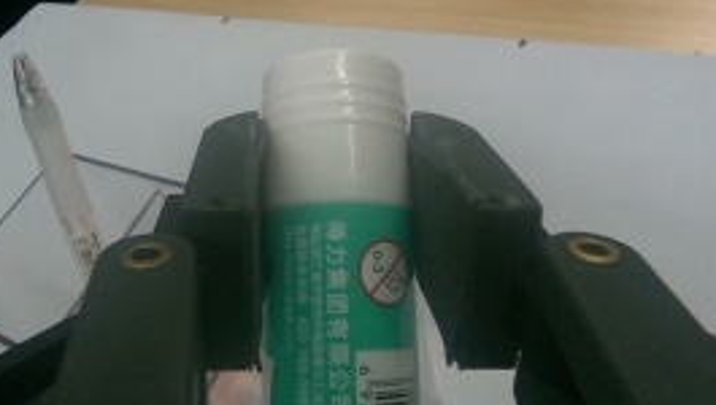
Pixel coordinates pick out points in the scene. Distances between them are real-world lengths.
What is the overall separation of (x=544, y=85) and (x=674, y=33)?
96mm

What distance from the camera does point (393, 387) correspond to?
0.088 metres

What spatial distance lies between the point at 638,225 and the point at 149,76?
298 millimetres

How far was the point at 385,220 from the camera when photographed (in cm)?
9.3

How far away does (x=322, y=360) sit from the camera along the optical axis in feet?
0.283

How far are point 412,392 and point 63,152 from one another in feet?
0.467

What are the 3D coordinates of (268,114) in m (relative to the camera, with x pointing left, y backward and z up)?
(0.016, -0.100, 0.015)

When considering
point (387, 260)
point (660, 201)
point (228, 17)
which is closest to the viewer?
point (387, 260)

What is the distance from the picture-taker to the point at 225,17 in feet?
1.326

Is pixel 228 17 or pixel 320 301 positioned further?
pixel 228 17

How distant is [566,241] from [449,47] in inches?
11.04

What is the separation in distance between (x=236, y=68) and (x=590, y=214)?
22.3cm

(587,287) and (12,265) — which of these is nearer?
(587,287)

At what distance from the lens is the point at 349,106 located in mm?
96

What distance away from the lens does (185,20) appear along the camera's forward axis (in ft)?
1.352

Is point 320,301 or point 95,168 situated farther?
point 95,168

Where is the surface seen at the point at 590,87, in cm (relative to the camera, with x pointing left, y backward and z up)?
(-11.4, -30.3, 5.8)

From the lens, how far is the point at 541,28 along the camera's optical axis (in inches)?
14.43

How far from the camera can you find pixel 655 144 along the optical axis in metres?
0.277

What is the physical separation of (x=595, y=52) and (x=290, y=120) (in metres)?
0.265

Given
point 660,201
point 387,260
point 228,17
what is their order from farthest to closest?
point 228,17 > point 660,201 > point 387,260

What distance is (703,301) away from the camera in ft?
0.757

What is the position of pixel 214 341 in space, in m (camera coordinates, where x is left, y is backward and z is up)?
(0.019, -0.077, -0.018)
